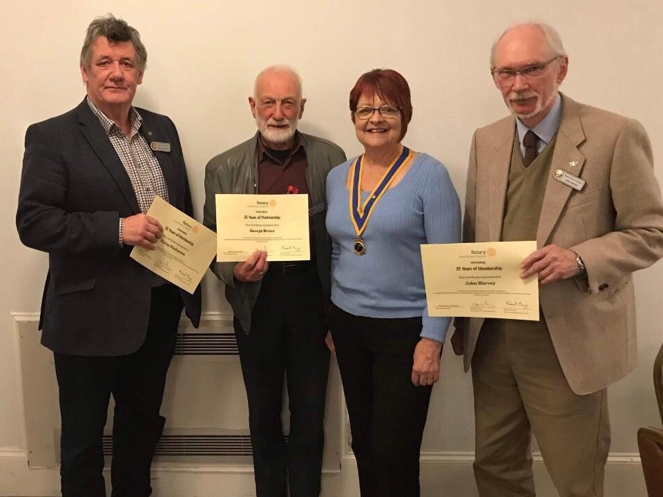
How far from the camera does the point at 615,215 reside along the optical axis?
1.61 metres

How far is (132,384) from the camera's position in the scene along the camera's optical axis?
86.3 inches

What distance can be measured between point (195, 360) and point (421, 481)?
127 centimetres

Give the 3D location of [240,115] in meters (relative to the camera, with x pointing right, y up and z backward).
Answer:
(-0.41, 0.60, -2.37)

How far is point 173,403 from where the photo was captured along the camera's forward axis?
2.57 meters

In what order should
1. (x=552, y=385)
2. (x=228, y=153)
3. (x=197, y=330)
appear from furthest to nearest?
(x=197, y=330)
(x=228, y=153)
(x=552, y=385)

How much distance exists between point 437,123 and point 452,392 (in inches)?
50.0

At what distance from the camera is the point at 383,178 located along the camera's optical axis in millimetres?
1775

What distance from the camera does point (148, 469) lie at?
239 centimetres

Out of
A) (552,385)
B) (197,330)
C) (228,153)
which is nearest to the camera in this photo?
(552,385)

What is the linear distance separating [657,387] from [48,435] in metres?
2.66

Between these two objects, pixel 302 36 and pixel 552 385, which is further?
pixel 302 36

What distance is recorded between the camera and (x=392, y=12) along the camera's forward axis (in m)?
2.26

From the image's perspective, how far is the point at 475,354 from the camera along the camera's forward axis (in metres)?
1.85

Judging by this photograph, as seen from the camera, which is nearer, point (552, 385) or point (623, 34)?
point (552, 385)

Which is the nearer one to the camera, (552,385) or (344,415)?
(552,385)

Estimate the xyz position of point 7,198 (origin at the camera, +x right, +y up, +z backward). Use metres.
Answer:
(-1.53, 0.24, -2.44)

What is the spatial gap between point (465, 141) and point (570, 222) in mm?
884

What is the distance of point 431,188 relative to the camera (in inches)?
67.2

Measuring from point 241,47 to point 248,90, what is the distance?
184mm

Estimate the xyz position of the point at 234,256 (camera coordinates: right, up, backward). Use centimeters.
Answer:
(-34, -3, -183)

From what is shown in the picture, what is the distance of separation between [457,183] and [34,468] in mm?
2527

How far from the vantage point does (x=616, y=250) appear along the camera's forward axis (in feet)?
4.95
